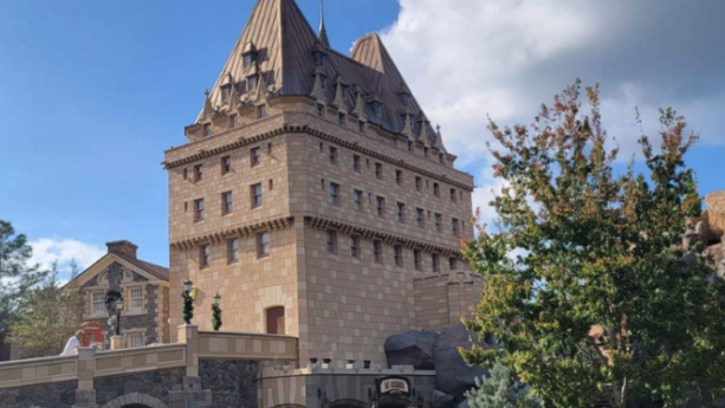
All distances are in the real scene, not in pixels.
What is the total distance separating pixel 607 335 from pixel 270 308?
21.5m

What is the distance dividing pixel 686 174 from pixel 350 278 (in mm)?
22462

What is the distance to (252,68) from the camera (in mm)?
45462

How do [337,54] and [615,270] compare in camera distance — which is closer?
[615,270]

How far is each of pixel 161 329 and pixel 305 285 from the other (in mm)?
11521

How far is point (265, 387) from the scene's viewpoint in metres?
34.0

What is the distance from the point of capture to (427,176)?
50959 millimetres

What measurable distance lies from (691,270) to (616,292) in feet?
8.83

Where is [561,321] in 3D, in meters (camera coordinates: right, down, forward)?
(5.86, 3.47, 22.82)

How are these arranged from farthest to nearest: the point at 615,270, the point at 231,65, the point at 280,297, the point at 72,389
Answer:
the point at 231,65
the point at 280,297
the point at 72,389
the point at 615,270

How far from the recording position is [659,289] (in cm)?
2175

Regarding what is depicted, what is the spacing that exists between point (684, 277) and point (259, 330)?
23.4m

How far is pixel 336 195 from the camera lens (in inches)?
1704

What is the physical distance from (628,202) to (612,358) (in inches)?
186

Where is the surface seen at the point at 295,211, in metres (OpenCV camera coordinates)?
(-3.55, 0.38, 40.45)

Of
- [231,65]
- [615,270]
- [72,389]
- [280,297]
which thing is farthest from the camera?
[231,65]

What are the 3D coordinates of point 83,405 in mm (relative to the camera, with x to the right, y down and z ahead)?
(-10812, 7779, 29115)

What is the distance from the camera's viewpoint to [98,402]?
1163 inches

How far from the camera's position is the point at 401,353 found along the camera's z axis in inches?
1688

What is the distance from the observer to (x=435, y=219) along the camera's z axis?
167 ft

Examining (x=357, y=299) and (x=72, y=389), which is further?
(x=357, y=299)

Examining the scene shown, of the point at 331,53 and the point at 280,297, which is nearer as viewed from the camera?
the point at 280,297

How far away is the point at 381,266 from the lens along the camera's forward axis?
45.4 m
